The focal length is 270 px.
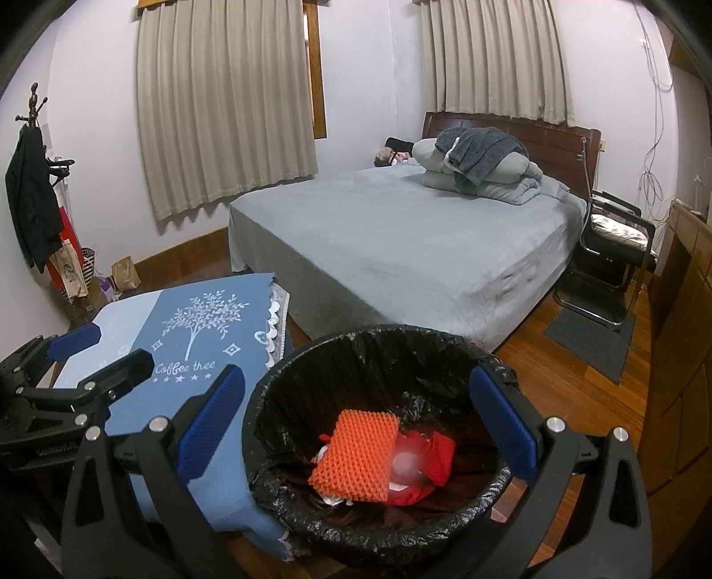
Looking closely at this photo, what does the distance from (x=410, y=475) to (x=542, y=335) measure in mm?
1103

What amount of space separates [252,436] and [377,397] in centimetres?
22.9

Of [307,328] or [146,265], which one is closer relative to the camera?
[307,328]

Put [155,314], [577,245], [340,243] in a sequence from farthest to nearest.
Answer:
[577,245] > [340,243] > [155,314]

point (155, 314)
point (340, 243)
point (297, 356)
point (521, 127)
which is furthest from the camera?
point (521, 127)

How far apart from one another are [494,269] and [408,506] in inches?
25.62

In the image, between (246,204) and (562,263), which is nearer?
(562,263)

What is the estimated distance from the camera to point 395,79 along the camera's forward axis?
2.48 meters

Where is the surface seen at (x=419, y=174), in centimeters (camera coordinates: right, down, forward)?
(48.6, -93.4, 196.8)

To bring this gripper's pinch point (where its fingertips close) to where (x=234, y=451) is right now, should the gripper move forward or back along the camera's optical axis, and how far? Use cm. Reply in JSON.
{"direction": "forward", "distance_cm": 14.6}

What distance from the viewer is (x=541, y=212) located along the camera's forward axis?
114.2 cm

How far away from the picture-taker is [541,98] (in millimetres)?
1393

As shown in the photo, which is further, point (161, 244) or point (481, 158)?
point (161, 244)

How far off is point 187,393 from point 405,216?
996 millimetres

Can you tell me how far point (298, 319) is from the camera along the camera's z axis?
3.835ft

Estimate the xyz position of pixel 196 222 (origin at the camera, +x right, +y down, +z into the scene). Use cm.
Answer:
(-140.3, -61.4, 201.5)

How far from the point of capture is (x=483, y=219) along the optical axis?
1.03 meters

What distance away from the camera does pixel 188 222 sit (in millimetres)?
1960

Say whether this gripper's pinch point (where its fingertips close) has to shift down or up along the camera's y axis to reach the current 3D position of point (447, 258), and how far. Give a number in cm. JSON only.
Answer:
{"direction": "up", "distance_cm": 13.5}

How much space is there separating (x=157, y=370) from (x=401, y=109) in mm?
3351

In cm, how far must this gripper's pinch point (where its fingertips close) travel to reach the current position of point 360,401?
33.2

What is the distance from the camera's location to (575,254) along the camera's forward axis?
1.40 m

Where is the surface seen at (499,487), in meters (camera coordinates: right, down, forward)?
(0.138, 0.190, 0.189)

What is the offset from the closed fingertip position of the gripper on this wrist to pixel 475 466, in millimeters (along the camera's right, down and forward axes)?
(141, 173, 129)

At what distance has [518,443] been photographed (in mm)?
72

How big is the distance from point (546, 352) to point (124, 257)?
2.97m

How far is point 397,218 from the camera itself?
3.472ft
